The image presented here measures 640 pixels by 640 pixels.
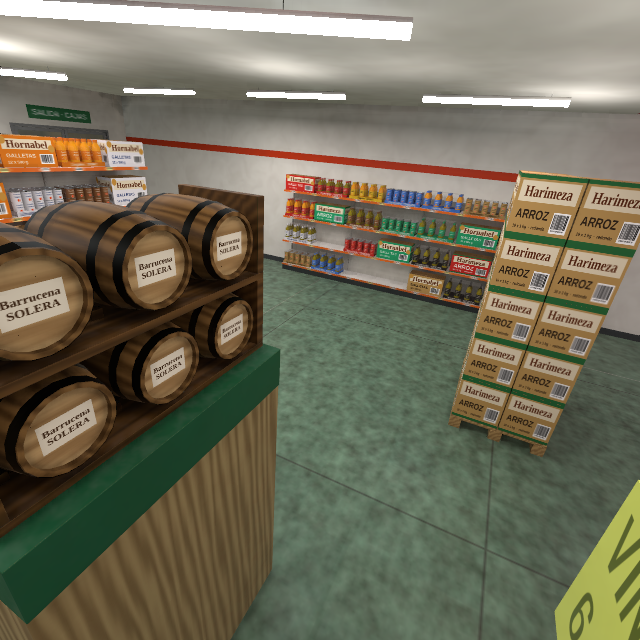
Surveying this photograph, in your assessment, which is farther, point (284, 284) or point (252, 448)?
point (284, 284)

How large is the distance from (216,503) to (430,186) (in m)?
5.849

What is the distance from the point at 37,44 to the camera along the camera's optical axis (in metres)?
3.487

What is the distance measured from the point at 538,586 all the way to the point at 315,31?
3381 millimetres

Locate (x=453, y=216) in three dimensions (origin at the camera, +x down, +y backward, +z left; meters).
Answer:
(-1.687, -5.927, -2.176)

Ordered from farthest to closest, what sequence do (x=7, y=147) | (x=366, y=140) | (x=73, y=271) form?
(x=366, y=140), (x=7, y=147), (x=73, y=271)

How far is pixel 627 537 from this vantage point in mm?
510

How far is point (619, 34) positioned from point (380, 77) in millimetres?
2166

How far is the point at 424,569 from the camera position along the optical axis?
2.224 metres

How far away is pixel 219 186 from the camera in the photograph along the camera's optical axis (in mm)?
7755

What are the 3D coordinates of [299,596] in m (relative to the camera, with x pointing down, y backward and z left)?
(1.550, -2.038, 0.115)

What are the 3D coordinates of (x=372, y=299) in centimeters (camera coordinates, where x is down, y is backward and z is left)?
(-34.9, -619.4, -89.4)

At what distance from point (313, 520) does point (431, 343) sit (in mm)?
3079

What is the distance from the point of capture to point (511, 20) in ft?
6.258

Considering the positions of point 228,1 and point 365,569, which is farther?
point 365,569

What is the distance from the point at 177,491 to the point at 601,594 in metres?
1.044

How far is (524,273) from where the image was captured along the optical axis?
2.715m

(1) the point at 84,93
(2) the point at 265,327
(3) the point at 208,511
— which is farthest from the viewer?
(1) the point at 84,93

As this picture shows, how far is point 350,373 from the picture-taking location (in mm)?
4102

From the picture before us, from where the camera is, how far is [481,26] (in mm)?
2030

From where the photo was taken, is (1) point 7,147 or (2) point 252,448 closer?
(2) point 252,448

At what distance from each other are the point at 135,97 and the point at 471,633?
10027 millimetres

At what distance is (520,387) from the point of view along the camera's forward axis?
3033mm
